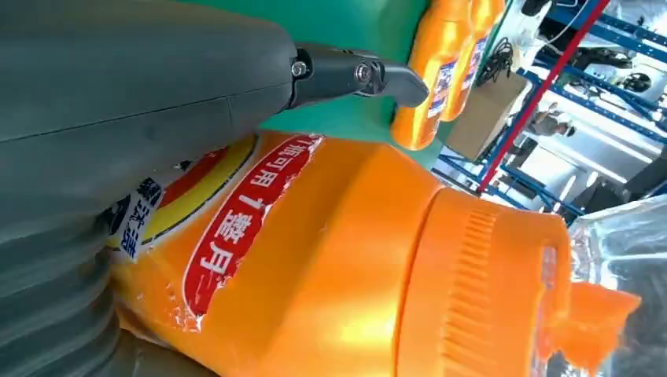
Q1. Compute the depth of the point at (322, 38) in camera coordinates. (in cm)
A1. 33.6

